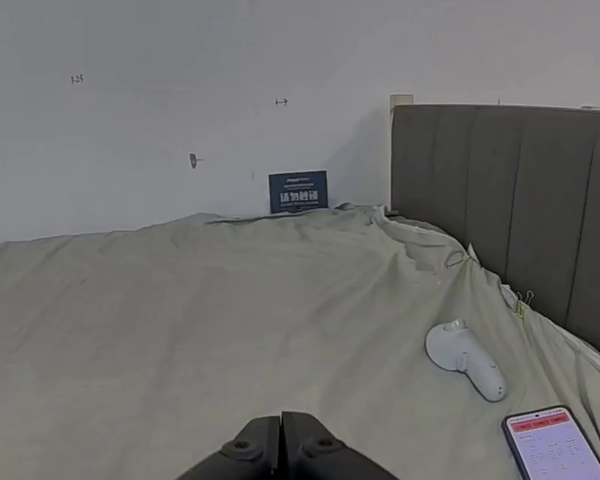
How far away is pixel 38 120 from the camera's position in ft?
3.625

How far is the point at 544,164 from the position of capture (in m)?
0.513

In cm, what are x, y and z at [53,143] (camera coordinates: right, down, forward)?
(-74.7, -29.3, 113.2)

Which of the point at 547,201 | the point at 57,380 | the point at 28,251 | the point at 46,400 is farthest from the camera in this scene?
the point at 28,251

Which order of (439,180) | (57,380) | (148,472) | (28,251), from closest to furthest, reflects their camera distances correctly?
1. (148,472)
2. (57,380)
3. (439,180)
4. (28,251)

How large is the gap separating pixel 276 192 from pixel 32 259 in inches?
28.12

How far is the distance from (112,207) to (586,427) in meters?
1.258

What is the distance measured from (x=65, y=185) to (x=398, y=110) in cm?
100.9

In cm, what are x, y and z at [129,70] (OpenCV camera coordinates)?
(-49.3, -49.4, 111.2)

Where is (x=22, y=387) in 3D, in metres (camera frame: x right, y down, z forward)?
(-0.353, 0.191, 0.450)

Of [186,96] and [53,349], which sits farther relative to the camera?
[186,96]

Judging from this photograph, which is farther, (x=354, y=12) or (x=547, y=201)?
(x=354, y=12)

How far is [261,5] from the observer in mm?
1111

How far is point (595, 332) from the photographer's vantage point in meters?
0.421

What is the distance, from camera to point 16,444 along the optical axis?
0.360 meters

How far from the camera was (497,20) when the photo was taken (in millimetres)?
1205

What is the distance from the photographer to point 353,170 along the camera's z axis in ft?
4.227

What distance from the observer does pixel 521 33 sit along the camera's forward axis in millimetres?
1227

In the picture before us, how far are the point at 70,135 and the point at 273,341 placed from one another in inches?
38.67

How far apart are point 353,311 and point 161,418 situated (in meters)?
0.310

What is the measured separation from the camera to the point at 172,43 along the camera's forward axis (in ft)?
3.636

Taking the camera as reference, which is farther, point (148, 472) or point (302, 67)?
point (302, 67)

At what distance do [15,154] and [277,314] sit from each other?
3.468ft
